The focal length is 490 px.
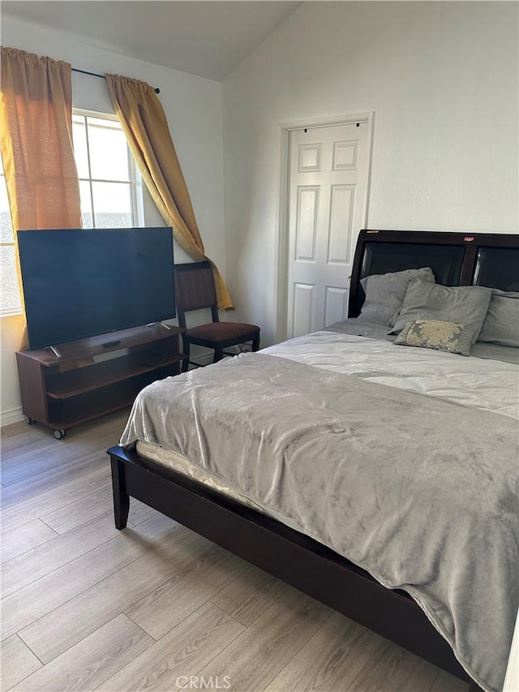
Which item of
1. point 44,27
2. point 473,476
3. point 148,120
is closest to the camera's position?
point 473,476

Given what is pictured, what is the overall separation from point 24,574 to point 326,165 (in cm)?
348

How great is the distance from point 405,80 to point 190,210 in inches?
75.5

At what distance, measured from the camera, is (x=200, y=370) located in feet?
7.62

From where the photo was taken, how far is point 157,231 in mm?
3740

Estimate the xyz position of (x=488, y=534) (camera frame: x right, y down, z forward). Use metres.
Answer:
(0.60, 0.50, 1.29)

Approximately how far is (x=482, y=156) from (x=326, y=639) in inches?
118

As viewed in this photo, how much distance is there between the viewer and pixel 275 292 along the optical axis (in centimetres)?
446

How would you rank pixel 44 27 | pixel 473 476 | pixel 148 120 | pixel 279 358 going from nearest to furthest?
pixel 473 476
pixel 279 358
pixel 44 27
pixel 148 120

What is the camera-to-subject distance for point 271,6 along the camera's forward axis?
3.63 meters

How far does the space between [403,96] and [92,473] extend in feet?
10.6

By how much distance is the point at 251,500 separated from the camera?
1.80m

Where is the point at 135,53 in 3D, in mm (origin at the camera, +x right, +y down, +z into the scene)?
(-917, -2171, 3623)

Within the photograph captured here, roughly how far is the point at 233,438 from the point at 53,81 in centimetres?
270

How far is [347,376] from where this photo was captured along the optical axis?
2.26 m

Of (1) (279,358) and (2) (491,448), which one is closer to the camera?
(2) (491,448)

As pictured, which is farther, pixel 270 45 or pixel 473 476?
pixel 270 45

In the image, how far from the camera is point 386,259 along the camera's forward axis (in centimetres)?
362

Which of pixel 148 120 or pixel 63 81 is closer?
pixel 63 81

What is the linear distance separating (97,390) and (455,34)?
346 cm

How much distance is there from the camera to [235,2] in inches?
135

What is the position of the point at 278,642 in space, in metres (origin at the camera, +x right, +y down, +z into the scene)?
(0.07, 1.04, 1.72)

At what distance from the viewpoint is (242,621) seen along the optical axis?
1.80m
